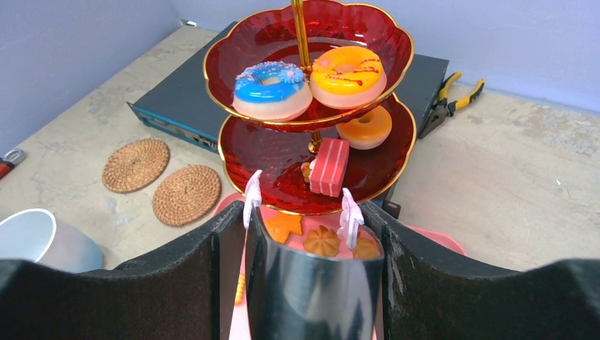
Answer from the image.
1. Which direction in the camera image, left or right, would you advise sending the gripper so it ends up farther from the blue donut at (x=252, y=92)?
Right.
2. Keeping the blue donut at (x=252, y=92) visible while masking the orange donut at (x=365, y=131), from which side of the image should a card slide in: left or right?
Right.
